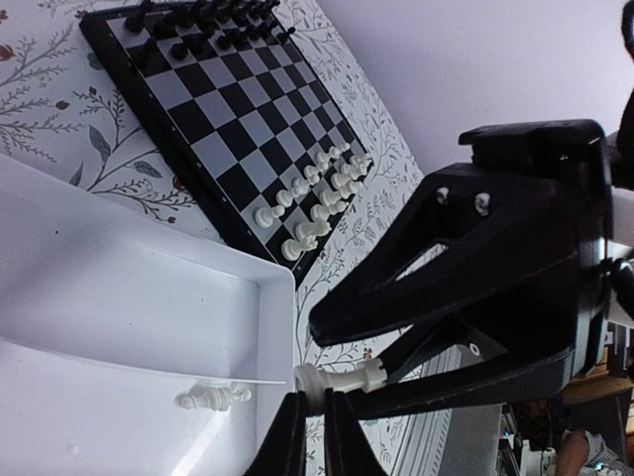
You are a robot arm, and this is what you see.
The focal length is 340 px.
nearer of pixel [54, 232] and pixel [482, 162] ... pixel [482, 162]
